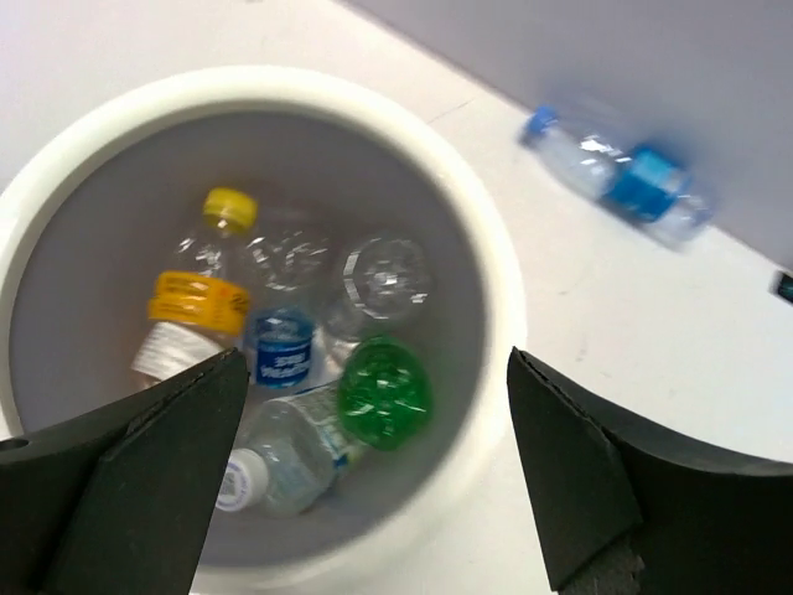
Q1. With sorted(objs, key=lambda o: -o.x), would the bin at 94,211 appear after or before a detection at the image's centre column?
A1. after

Q2. If objects are stored in an array ordered by image column, with index 0 at the left, which gets the last index: the green bottle at 384,384 or the blue-capped bottle at 646,186?
A2. the blue-capped bottle

Q3. Scanning the photo from its left edge to its right, does the centre come before or after the blue-capped bottle at 646,186?
A3. before

Q4. For an observer way out past the blue-capped bottle at 646,186 and the green bottle at 384,384, facing the camera, which would be the foreground object, the blue-capped bottle at 646,186 or the green bottle at 384,384?
A4. the blue-capped bottle

